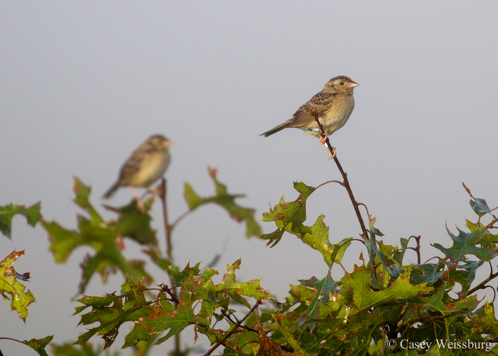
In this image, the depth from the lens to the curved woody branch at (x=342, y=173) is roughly 0.64 meters.
